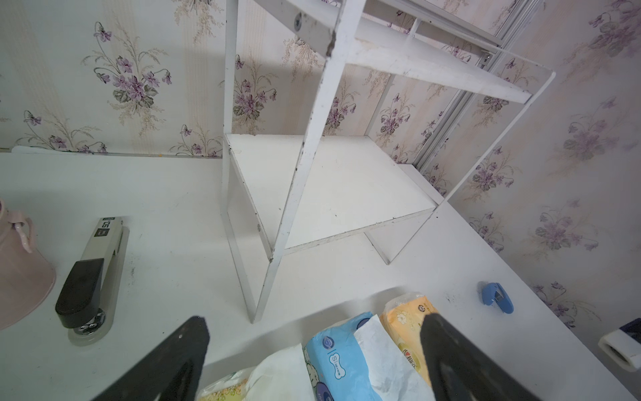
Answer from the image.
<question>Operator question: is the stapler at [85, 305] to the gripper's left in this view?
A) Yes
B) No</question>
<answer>A</answer>
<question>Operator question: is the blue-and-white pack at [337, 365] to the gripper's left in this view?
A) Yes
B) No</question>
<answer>B</answer>
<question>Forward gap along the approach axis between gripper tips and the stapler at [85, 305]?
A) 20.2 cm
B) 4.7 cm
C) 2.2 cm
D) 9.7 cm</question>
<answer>D</answer>
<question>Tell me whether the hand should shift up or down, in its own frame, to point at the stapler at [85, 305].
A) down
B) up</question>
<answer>A</answer>
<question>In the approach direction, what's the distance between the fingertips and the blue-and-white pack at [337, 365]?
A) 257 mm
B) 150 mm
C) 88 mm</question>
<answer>C</answer>
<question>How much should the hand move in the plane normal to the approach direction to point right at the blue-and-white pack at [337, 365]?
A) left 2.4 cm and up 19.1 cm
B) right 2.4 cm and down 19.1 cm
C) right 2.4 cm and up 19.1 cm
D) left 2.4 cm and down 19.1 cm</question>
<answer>B</answer>
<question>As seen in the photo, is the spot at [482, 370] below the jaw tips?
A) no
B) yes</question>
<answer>B</answer>
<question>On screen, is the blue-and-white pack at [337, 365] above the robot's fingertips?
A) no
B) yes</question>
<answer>A</answer>
